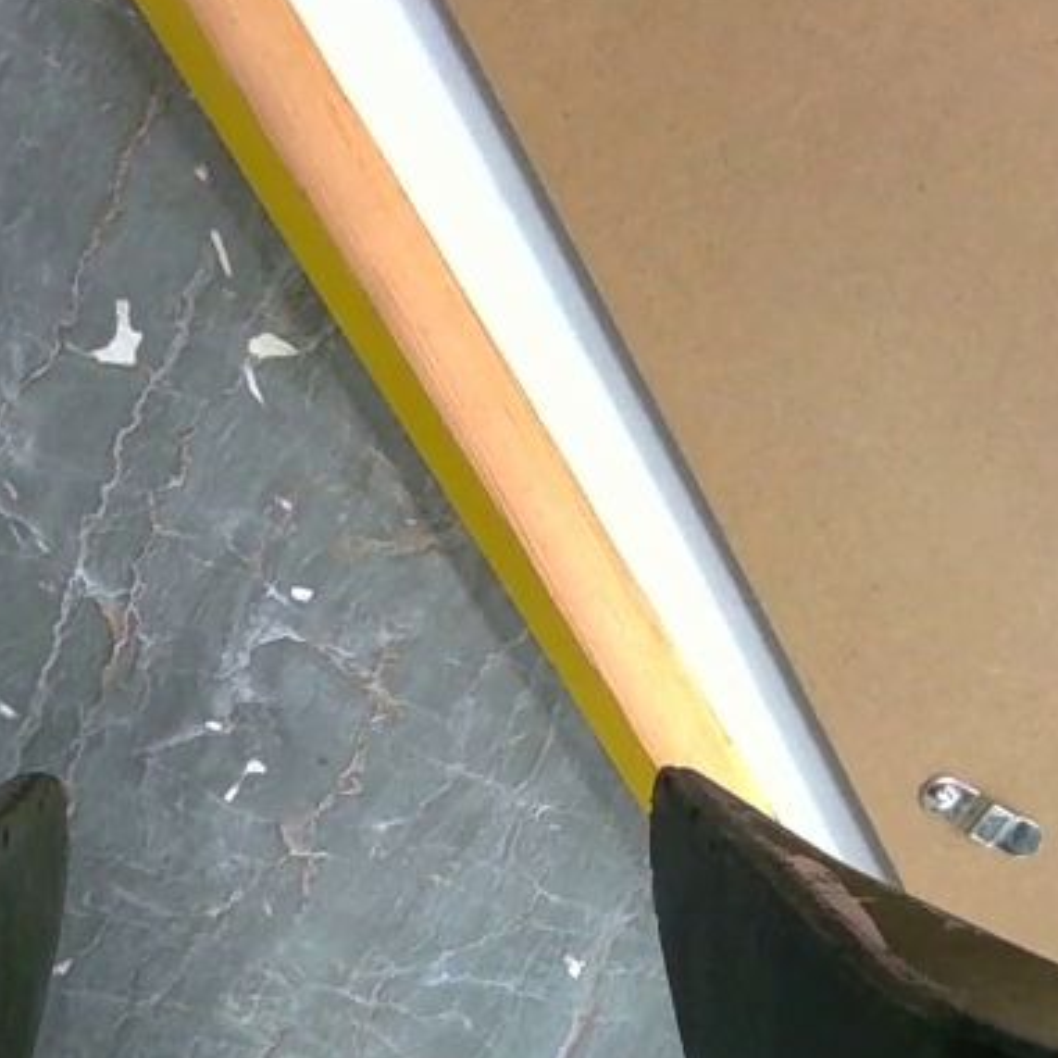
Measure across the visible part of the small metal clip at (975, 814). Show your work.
Actual size ≈ 2.7 cm
Endpoints: (923, 786), (1037, 849)
Size in pixels = √((1037 - 923)² + (849 - 786)²) = 130 px
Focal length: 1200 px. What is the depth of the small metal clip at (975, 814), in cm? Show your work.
Depth = focal length · actual size / size in pixels = 1200 · 2.7 / 130 = 24.9 cm
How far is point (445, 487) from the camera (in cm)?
21.2
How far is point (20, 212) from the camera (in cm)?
19.2
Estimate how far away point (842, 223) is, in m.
0.203
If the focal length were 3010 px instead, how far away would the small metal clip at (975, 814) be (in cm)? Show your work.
Depth = focal length · actual size / size in pixels = 3010 · 2.7 / 130 = 62.5 cm
